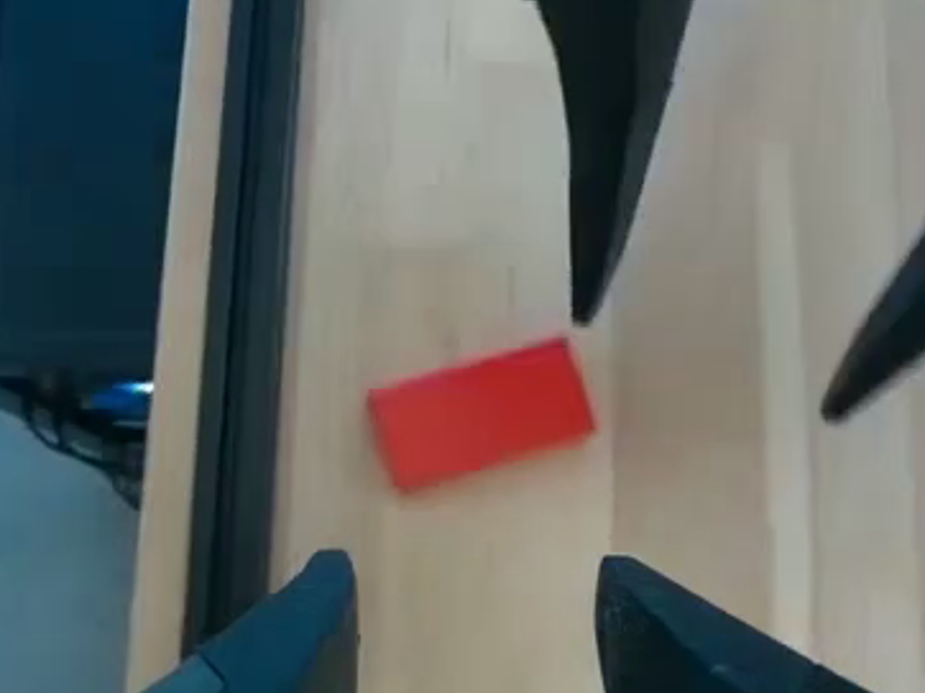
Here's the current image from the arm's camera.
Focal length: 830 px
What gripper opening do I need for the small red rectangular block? Approx. 2.9 cm.
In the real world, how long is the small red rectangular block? Approx. 6.1 cm.
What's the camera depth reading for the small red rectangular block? Approx. 23.4 cm.
